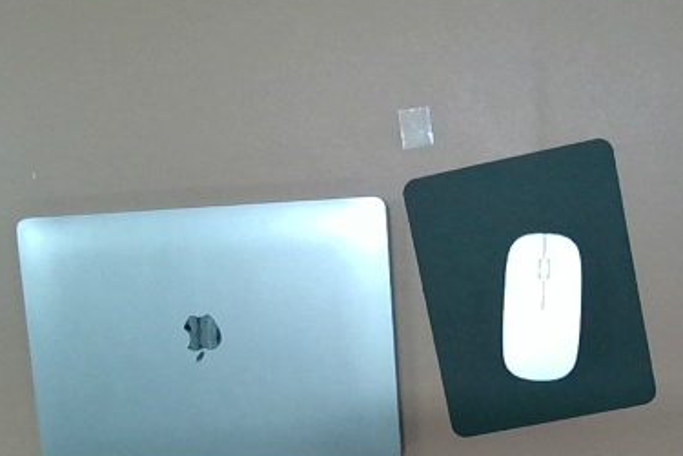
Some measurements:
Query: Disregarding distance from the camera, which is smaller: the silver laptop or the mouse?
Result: The mouse.
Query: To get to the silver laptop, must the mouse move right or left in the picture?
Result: Left.
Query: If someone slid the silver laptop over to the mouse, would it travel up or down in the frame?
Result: Up.
